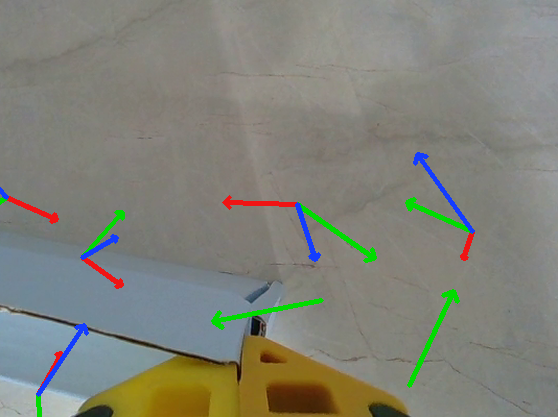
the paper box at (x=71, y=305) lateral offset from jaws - Left: 4.0 cm
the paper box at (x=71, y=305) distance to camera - 9.9 cm
